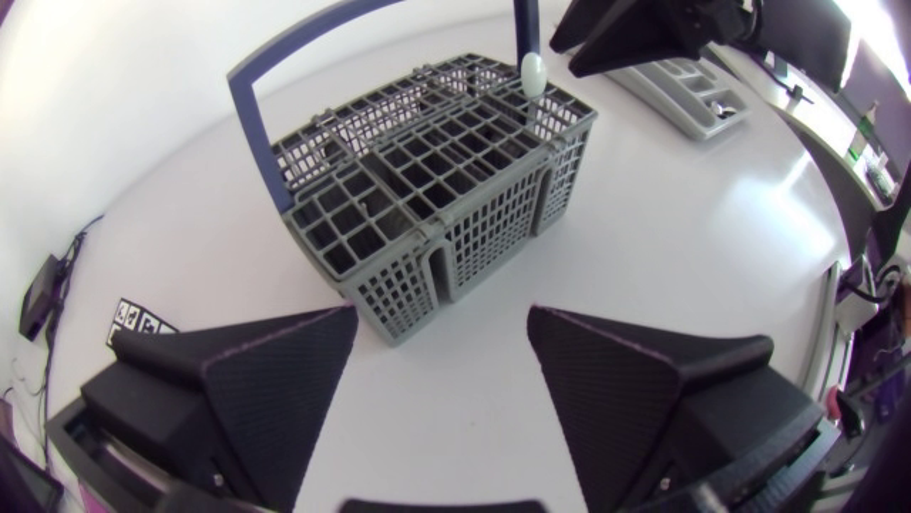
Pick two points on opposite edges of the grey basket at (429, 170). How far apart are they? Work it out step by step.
Physical size ≈ 17.6 cm
Edges: (376, 89), (508, 257)
Size in pixels = sqrt((508 - 376)^2 + (257 - 89)^2) = 214 px
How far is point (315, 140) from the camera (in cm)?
21.9
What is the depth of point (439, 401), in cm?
21.5
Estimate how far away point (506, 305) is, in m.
0.26
